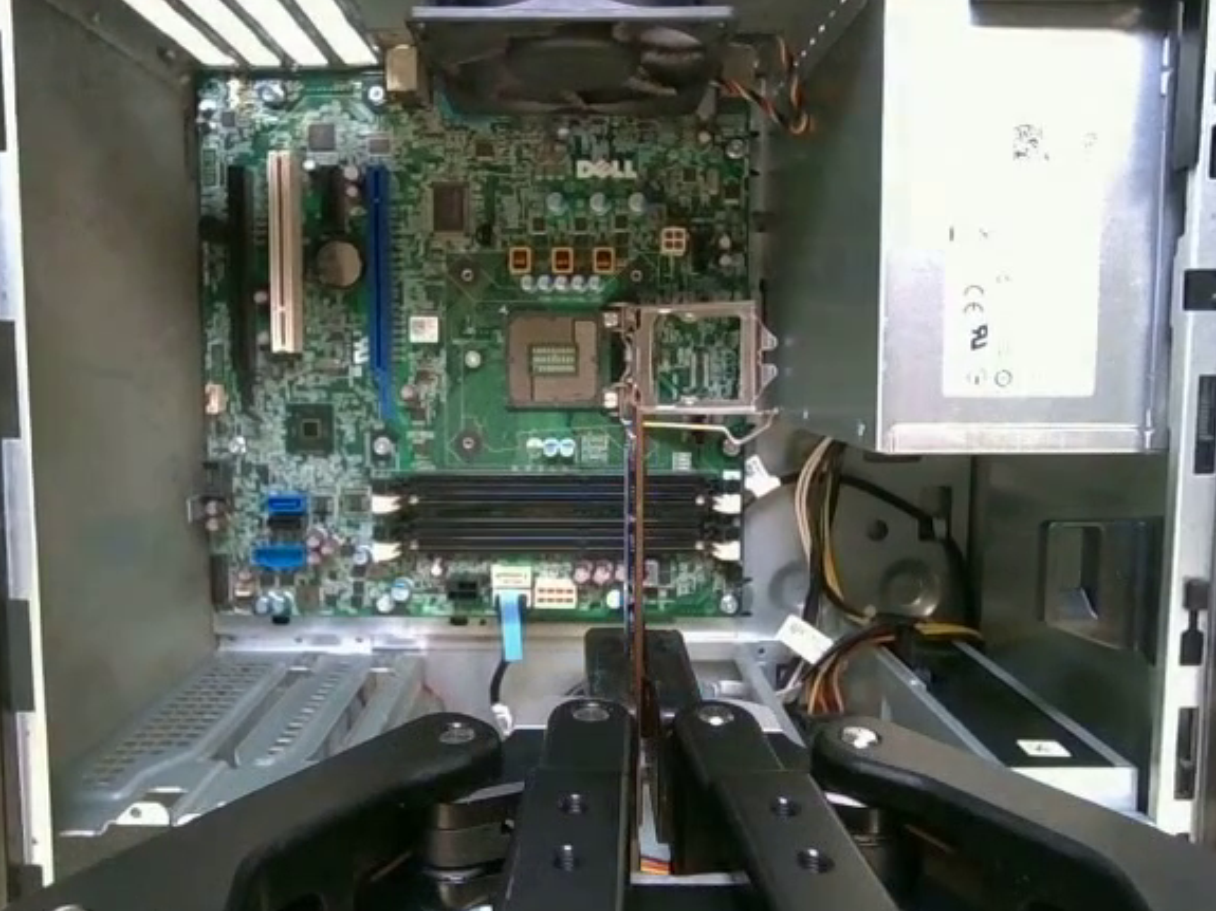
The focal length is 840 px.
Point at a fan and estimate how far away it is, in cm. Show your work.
Pixel: (557, 15)
Opposite edges: (413, 19), (730, 19)
Apparent size = 730 - 413 = 317 px
Physical size ≈ 8.7 cm
Depth = focal length * physical size / apparent size = 840 * 8.7 / 317 = 23.1 cm
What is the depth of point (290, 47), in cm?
33.9
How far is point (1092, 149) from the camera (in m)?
0.227
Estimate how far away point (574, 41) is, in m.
0.251
